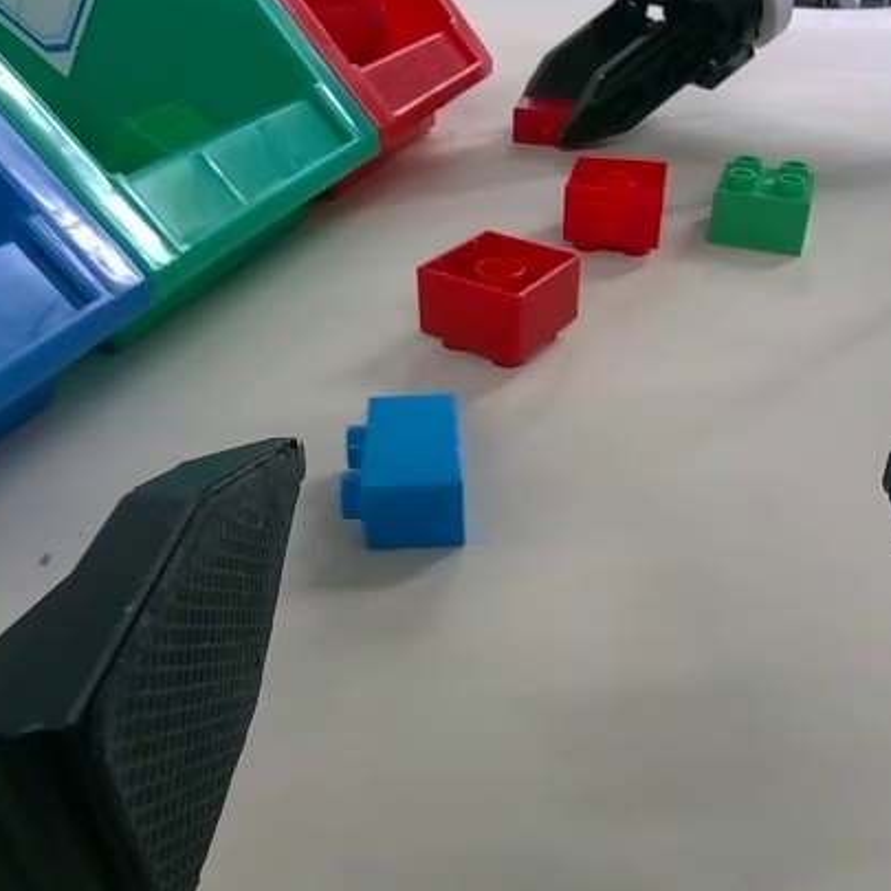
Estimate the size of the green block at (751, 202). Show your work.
Actual span ≈ 3.1 cm
Endpoints: (716, 197), (807, 210)
Span in the image = √((807 − 716)² + (210 − 197)²) = 92 px
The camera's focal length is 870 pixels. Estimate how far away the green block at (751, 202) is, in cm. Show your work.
Distance from the camera = focal length × actual span / span in the image = 870 × 3.1 / 92 = 29.3 cm
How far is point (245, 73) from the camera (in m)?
0.293
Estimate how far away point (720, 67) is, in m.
0.380
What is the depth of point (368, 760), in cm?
13.1
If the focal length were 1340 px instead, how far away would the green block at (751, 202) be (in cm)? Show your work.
Distance from the camera = focal length × actual span / span in the image = 1340 × 3.1 / 92 = 45.2 cm
